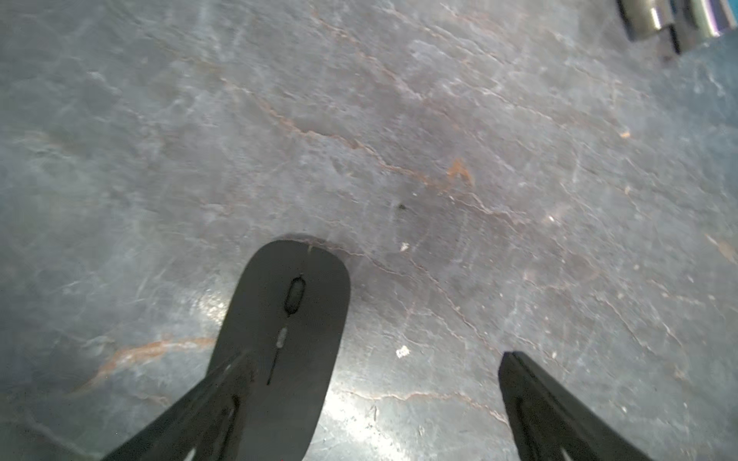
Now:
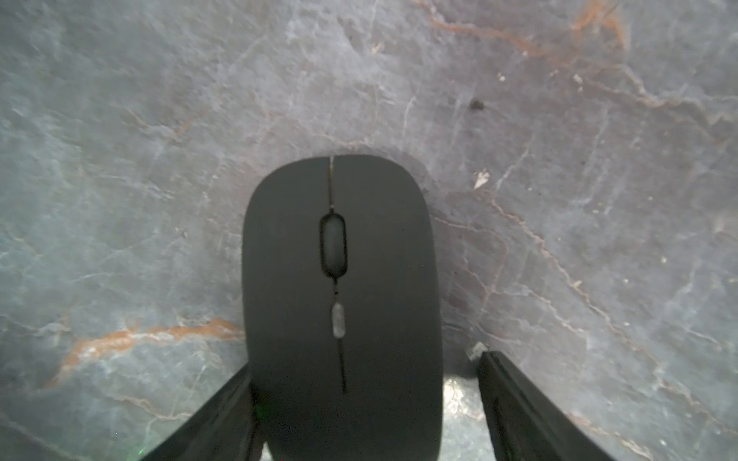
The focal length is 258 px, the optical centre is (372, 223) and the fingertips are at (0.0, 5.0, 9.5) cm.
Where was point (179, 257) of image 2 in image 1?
[212, 288]
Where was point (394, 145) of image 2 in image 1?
[357, 225]
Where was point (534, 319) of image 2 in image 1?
[435, 330]
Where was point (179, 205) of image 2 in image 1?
[218, 253]
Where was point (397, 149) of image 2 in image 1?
[358, 227]
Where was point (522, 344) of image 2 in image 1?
[429, 346]
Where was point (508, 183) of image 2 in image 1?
[419, 249]
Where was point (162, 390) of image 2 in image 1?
[180, 389]
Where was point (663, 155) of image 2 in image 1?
[495, 238]
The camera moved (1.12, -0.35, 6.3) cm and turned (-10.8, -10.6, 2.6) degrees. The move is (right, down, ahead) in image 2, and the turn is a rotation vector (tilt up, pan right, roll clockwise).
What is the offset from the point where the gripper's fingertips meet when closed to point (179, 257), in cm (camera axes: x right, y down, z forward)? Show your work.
Same point in image 1: (212, 288)
Lens distortion: small
Without the rotation = (212, 288) rotated by (10.8, 10.6, -2.6) degrees = (277, 240)
Shift in x = 277 − 179 = 98 px
Pixels from centre = 277 − 372 = -95 px
Depth = (focal length × move right − pixels from centre × move ahead) ÷ shift = (258 × 1.12 − (-95) × 6.3) ÷ 98 = (288.96 − (-598.5)) ÷ 98 = 887.46 ÷ 98 = 9.1 cm
Right of the camera = (x − centre x) × depth ÷ focal length = (179 − 372) × 9.1 ÷ 258 = -6.8 cm
Down from the camera = (y − centre y) × depth ÷ focal length = (257 − 223) × 9.1 ÷ 258 = 1.2 cm
From the fingertips = (right, down, depth) − fingertips = (-6.8, 1.2, 9.1) − (0.0, 5.0, 9.5) = (-6.8, -3.8, -0.4) cm
Between the fingers? no
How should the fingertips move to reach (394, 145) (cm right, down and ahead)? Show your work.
Same point in image 1: (357, 225)
Lens distortion: small, but non-square pixels can throw off triangulation
Depth by eye ≈ 8.7 cm
Right of the camera ≈ 0.7 cm
Down from the camera ≈ -2.4 cm
From the fingertips = (right, down, depth) − fingertips = (0.7, -2.4, 8.7) − (0.0, 5.0, 9.5) = (0.7, -7.4, -0.8) cm
Between the fingers? no
